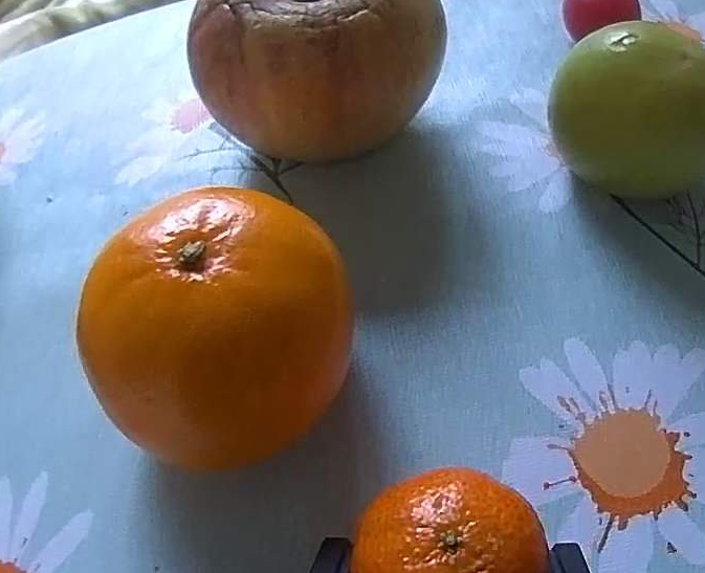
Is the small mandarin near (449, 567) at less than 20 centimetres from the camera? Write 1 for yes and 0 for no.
1
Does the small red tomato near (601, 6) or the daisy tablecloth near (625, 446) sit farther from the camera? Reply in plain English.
I think the small red tomato.
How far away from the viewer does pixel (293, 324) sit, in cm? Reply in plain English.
Depth: 12 centimetres.
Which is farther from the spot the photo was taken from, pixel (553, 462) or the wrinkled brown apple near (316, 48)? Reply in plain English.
the wrinkled brown apple near (316, 48)
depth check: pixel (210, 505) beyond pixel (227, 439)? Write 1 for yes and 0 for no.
1
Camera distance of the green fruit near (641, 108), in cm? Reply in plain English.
Looks like 15 centimetres.
